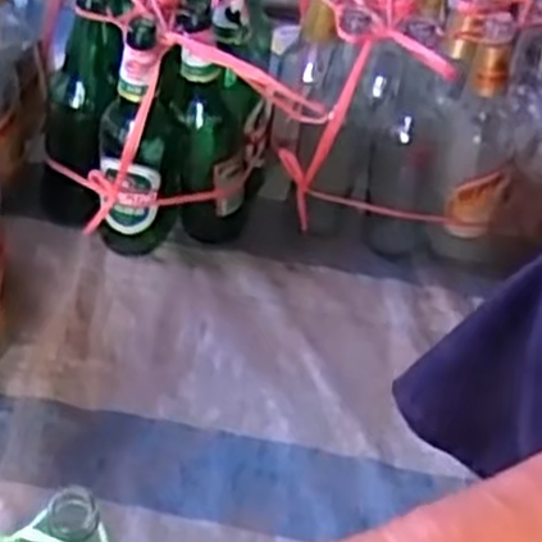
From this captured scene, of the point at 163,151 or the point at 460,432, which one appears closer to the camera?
the point at 460,432

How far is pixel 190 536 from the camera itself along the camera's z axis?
0.77 metres

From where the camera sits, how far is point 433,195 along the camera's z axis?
0.97 m

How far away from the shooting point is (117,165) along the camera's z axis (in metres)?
0.85

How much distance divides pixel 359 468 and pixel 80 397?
0.25 metres

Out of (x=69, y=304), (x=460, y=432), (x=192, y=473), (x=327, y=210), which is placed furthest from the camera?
(x=327, y=210)

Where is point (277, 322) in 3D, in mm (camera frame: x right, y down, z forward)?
(6, 49, 908)

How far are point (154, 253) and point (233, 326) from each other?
12.0 cm

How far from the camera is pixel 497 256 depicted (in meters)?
0.98

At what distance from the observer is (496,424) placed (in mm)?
510

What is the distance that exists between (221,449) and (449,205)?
339 mm

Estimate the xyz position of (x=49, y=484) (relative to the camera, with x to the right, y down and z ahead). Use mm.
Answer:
(-180, 173, 763)

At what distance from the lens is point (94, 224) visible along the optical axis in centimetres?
89.5

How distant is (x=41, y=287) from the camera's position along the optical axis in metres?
0.90

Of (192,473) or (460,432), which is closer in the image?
(460,432)

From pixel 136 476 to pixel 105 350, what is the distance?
12.6cm

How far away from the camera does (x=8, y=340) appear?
84.0 cm

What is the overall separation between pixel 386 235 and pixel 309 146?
5.05 inches

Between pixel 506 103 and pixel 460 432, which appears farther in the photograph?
pixel 506 103

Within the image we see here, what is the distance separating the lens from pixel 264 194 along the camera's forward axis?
3.301ft

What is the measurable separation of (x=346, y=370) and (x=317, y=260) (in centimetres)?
12.9

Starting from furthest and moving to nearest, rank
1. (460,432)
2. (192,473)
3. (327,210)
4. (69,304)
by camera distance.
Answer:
(327,210) > (69,304) > (192,473) > (460,432)

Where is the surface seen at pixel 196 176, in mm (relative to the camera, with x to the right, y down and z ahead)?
(-73, -93, 914)
